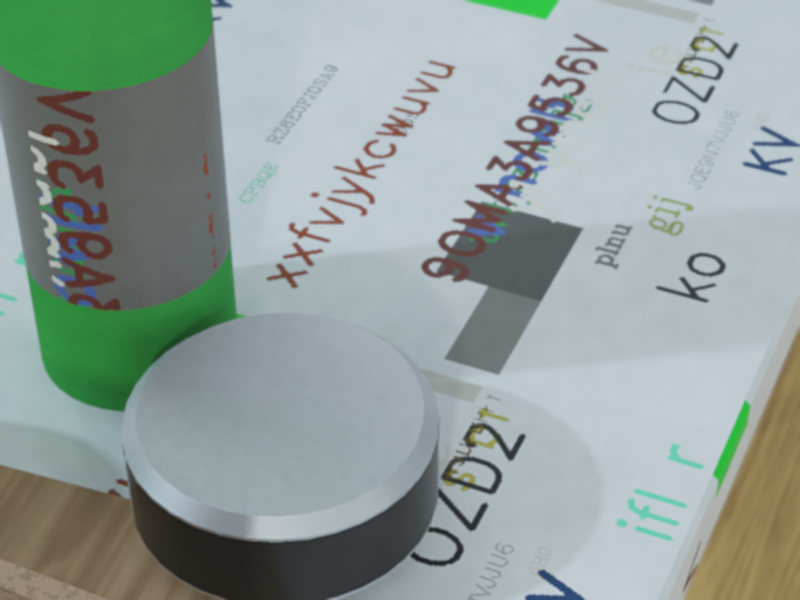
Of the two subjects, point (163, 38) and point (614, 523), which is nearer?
point (163, 38)

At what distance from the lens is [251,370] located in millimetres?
532

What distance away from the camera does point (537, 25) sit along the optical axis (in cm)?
72.3

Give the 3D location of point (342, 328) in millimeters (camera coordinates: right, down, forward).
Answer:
(-16, 8, 544)

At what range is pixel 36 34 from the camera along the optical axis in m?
0.488

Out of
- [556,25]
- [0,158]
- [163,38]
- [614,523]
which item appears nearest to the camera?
[163,38]

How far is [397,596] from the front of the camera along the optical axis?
520mm

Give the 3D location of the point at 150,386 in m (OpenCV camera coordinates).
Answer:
(-0.067, 0.023, 0.527)

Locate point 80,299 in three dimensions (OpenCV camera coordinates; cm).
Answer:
(-8.9, 0.0, 54.6)

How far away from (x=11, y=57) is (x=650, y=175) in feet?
0.796

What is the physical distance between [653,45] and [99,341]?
0.855ft

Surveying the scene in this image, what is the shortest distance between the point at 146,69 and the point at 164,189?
3.9 centimetres

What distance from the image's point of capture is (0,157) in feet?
2.181

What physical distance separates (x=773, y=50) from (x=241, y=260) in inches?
8.68

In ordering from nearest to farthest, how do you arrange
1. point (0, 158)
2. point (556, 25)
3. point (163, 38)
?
point (163, 38), point (0, 158), point (556, 25)

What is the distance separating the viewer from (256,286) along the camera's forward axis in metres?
0.614

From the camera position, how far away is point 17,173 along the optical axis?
52.9cm

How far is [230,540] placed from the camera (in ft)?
1.621

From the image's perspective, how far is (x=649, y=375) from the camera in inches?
22.97

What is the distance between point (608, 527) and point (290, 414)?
0.310 feet

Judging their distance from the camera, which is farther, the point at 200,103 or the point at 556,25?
the point at 556,25

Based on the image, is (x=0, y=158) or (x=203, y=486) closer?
(x=203, y=486)

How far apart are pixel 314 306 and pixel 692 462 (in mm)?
129
